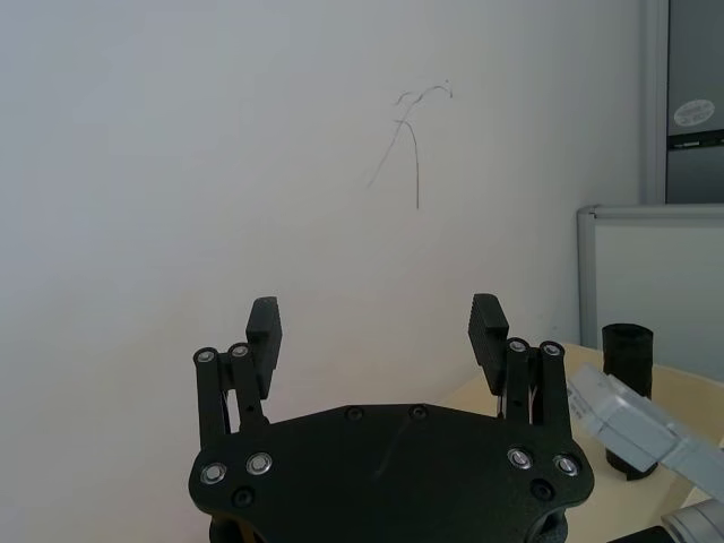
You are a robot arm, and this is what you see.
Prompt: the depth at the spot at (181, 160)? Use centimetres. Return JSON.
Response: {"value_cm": 36.6}

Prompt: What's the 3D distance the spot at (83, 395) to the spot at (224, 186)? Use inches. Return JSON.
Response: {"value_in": 7.9}

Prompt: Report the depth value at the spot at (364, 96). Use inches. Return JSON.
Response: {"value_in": 18.9}

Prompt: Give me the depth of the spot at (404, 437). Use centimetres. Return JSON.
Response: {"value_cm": 11.7}

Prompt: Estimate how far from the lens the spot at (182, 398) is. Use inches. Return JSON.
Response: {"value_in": 15.2}

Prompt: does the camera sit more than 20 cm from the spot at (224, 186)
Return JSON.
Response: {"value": true}

